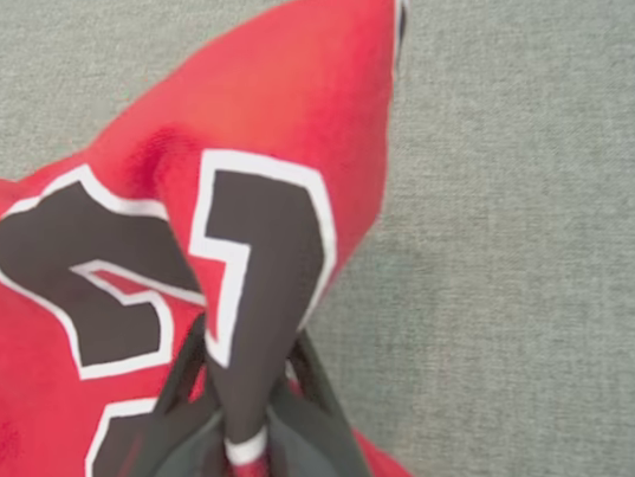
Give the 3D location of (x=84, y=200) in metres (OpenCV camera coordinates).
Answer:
(-0.041, -0.007, 0.099)

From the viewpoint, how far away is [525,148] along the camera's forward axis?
0.662 ft

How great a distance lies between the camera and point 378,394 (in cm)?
17.0

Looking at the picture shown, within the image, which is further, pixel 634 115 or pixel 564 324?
pixel 634 115

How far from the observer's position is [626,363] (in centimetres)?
16.8

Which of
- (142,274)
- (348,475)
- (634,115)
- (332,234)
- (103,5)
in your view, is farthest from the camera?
(103,5)

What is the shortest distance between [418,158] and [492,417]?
8.6cm

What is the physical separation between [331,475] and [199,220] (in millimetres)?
40

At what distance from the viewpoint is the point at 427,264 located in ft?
0.613

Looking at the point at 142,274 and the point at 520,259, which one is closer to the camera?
the point at 142,274

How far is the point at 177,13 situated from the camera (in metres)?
0.262

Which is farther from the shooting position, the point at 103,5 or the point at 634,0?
the point at 103,5

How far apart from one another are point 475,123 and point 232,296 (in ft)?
0.487

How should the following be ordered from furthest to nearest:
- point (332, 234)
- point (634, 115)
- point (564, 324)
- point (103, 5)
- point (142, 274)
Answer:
point (103, 5) → point (634, 115) → point (564, 324) → point (142, 274) → point (332, 234)

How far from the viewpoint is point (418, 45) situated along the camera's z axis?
0.230m

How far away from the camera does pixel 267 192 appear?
0.277ft

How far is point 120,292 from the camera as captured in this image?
0.113m

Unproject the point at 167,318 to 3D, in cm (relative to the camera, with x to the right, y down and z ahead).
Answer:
(-3.0, 1.6, 11.4)

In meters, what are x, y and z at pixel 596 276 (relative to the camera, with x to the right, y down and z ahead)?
(0.079, 0.011, 0.180)

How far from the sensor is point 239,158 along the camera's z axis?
85mm

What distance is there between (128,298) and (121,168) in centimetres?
3.2

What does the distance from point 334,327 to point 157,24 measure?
0.165 metres
